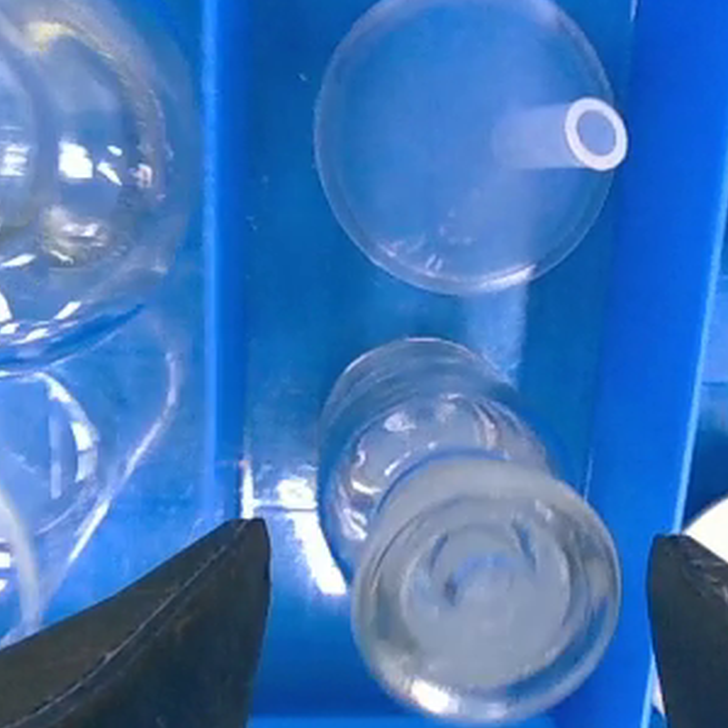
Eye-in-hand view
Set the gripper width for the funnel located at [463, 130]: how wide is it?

about 6.4 cm

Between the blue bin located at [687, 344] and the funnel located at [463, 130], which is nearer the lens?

the blue bin

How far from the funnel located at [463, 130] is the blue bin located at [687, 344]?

about 7.1 cm

